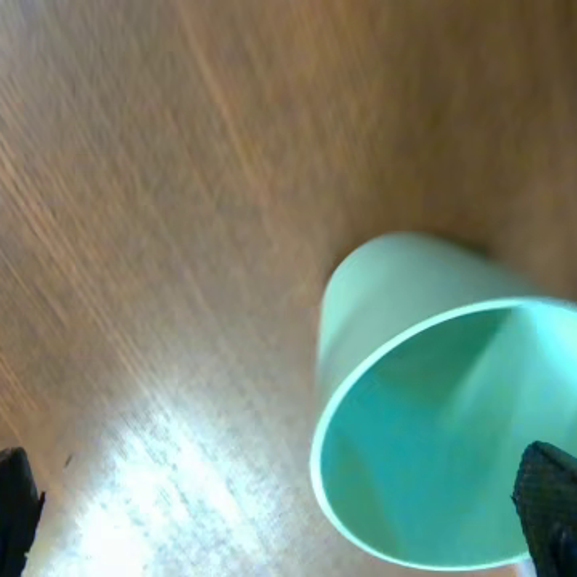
Estimate the camera's range to the cup. A rough figure will do. 18 cm.
You're trying to reach the cup. Move left or right? Right.
